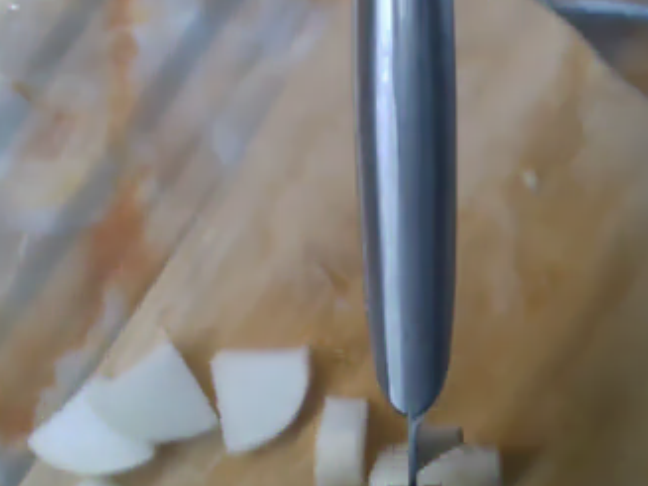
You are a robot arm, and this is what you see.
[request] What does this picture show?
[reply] A shiny metal knife handle is seen from above over a brown surface, with pale chunks of food lying along the bottom.
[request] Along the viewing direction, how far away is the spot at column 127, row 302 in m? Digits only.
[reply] 0.354
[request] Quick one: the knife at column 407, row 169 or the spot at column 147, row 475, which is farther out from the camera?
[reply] spot at column 147, row 475
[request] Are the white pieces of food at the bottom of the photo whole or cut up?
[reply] Cut up
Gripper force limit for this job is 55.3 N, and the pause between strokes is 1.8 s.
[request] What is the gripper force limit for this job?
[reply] 55.3 N
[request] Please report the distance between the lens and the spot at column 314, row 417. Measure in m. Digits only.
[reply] 0.329
